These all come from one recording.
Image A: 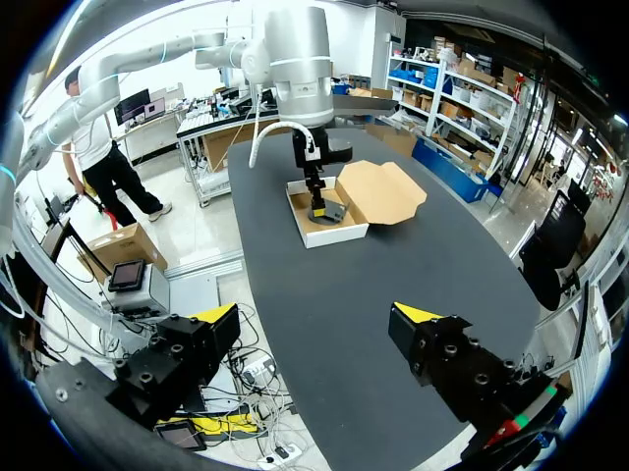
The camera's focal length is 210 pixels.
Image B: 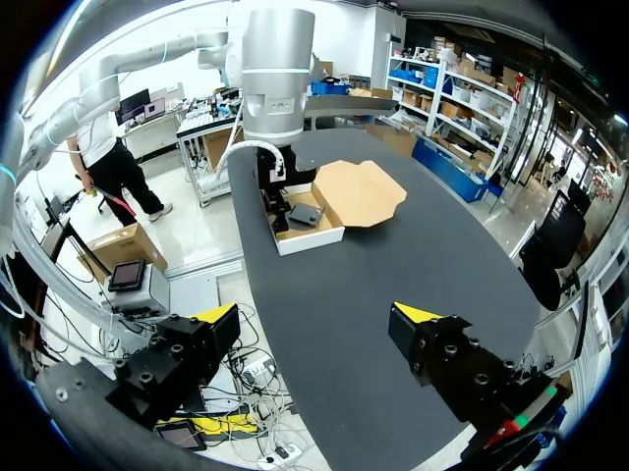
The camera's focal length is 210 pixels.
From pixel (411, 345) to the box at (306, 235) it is 34.8 cm.
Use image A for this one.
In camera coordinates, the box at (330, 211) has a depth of 48.8 cm.
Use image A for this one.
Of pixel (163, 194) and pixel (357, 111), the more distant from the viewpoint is pixel (357, 111).
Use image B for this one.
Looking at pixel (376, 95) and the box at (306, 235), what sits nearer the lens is the box at (306, 235).
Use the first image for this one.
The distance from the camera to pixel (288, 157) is 72.2 cm.
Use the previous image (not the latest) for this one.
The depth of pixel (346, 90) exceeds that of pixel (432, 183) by 136.9 cm.
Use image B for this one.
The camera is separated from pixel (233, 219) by 155.0 cm.
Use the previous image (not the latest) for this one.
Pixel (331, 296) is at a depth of 36.5 cm.
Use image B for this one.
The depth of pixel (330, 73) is 279.4 cm.
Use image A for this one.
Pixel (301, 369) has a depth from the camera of 27.3 cm.
